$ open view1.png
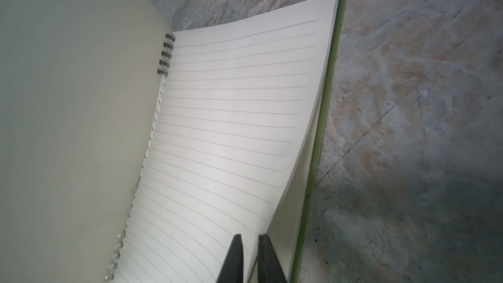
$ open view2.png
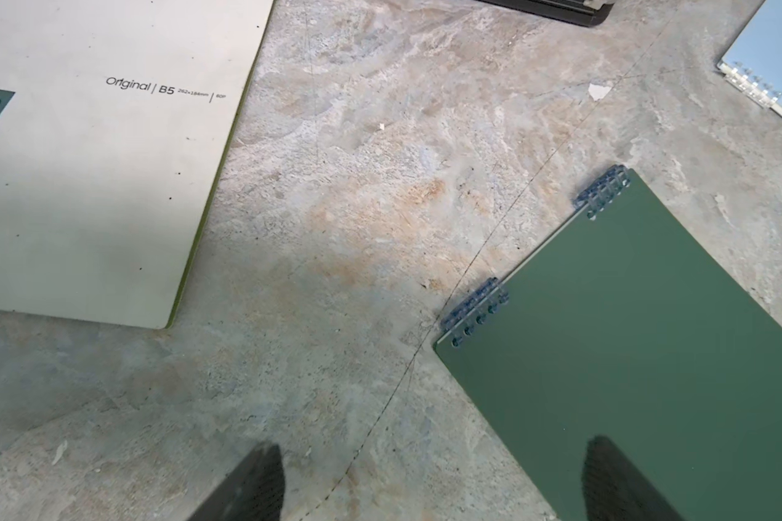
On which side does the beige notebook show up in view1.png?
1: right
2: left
2
